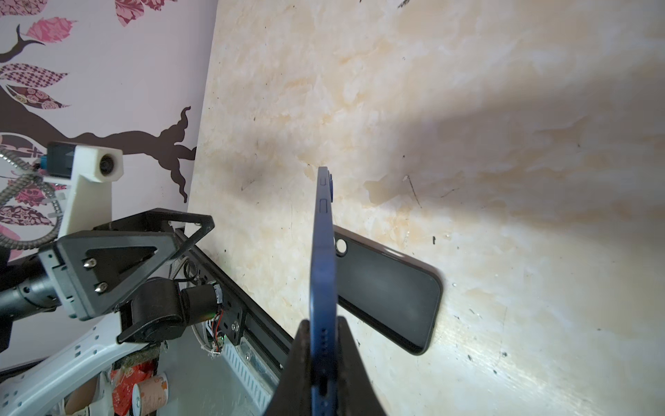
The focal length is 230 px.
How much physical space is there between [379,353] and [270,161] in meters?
0.299

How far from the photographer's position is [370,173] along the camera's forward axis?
267 mm

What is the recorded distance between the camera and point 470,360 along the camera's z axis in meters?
0.193

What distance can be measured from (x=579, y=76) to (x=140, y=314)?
55.1 cm

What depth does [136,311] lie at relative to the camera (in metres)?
0.357

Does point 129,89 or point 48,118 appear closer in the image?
point 48,118

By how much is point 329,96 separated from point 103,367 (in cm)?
51.2

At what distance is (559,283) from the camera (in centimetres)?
16.2

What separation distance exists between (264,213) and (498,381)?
33.9 centimetres

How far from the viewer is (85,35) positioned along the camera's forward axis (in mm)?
490

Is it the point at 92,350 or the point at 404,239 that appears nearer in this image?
the point at 404,239

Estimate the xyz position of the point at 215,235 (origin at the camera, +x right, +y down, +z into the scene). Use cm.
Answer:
(-23.2, 7.8, 51.1)

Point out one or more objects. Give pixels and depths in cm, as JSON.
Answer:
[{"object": "black phone case", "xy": [390, 288], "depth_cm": 23.9}]

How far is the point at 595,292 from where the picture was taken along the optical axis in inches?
5.95

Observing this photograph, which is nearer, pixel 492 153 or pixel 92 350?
pixel 492 153

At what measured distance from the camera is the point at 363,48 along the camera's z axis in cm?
28.5

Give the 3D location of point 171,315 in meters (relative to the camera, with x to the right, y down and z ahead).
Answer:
(-0.232, 0.171, 0.361)

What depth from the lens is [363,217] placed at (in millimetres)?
270
